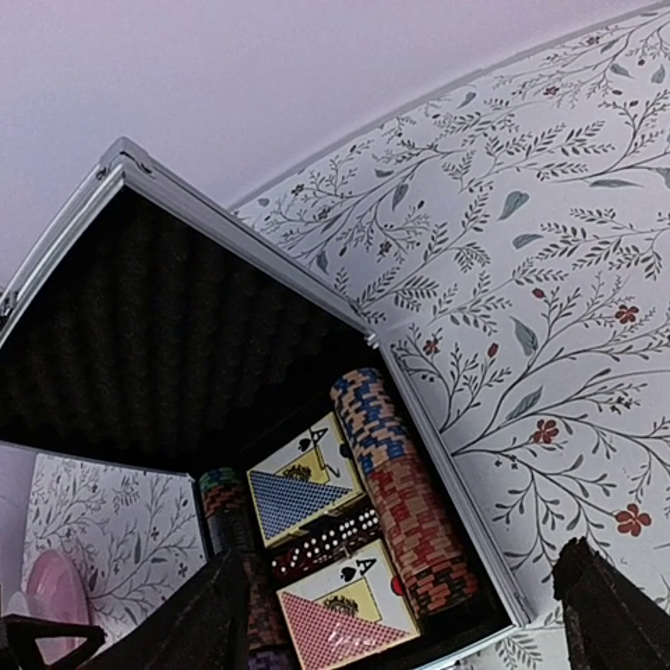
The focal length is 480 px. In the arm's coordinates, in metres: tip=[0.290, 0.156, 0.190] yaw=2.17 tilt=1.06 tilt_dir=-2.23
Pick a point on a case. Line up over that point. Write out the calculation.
Case: at (157, 338)
Where the gripper would land: (563, 570)
Gap right in the image ≈ -0.170 m
Gap up in the image ≈ 0.122 m
Image right, in the arm's axes = (cos(yaw), sin(yaw)) = (cos(2.17), sin(2.17)) = (-0.564, 0.826)
Image up, in the arm's axes = (-sin(yaw), cos(yaw)) = (-0.826, -0.564)
Move = gap right × image right + gap up × image up = -0.170 × (-0.564, 0.826) + 0.122 × (-0.826, -0.564) = (-0.005, -0.209) m
New position = tip + move = (0.290, 0.156) + (-0.005, -0.209) = (0.285, -0.053) m
Length of the move = √((-0.005)² + (-0.209)²) = 0.209 m
Lined up already (within 0.02 m)? 0.209 ≥ 0.02, so no
